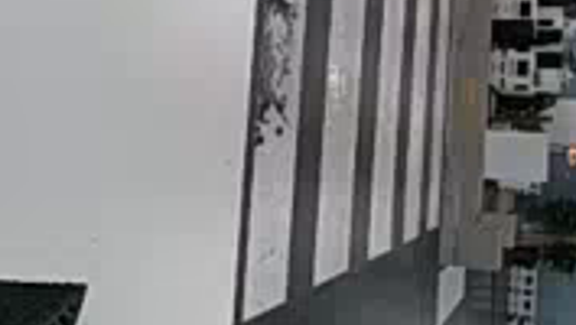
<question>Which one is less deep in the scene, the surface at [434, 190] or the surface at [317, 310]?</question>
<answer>The surface at [317, 310] is closer.</answer>
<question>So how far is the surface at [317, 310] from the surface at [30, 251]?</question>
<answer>Best guess: 2.96 meters.</answer>
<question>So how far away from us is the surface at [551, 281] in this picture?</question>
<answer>Roughly 13.28 meters.</answer>
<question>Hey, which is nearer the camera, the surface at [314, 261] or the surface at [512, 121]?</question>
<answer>The closer one is the surface at [314, 261].</answer>
